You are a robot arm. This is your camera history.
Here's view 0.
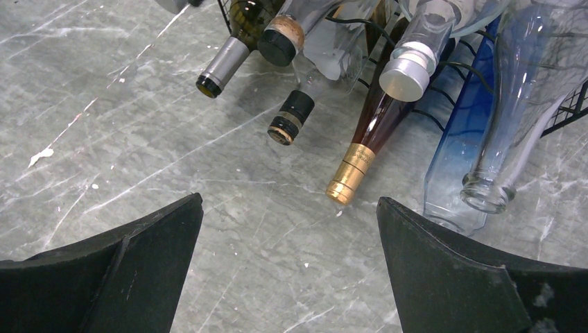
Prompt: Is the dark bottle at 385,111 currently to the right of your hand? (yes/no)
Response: Yes

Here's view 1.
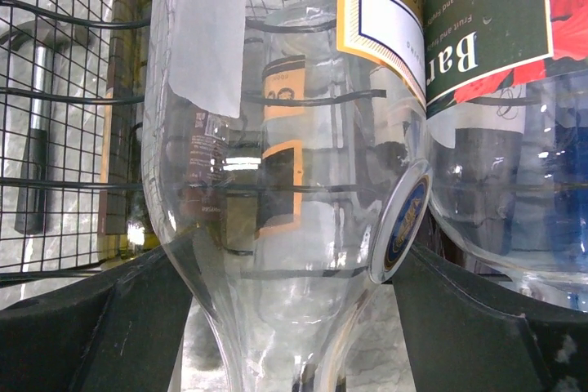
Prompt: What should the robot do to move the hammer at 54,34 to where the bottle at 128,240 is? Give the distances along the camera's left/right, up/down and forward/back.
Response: 9.8 cm right, 15.0 cm down and 7.7 cm back

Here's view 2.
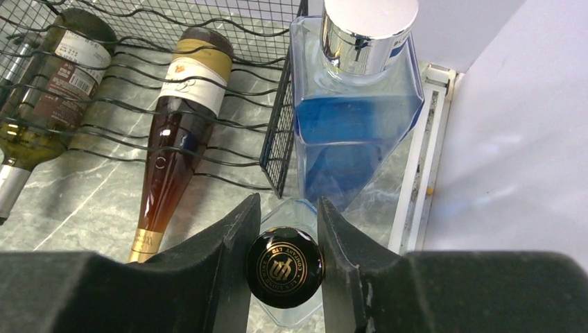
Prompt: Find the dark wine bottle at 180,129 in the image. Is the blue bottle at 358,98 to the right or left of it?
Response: Right

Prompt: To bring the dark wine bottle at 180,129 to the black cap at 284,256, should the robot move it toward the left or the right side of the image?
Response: Right

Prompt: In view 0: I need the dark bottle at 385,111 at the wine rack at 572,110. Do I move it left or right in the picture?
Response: Right

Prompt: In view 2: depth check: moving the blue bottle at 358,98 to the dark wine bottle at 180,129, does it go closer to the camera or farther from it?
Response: Farther

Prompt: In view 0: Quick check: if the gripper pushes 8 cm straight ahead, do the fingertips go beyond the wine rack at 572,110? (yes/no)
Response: No

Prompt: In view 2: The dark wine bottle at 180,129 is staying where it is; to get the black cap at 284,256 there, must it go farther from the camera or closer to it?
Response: Farther

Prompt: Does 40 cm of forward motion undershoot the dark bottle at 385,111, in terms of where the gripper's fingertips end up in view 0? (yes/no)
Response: No

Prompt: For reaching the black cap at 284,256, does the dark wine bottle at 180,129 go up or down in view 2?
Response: Down

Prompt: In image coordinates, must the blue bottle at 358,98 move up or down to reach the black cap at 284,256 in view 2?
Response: Down

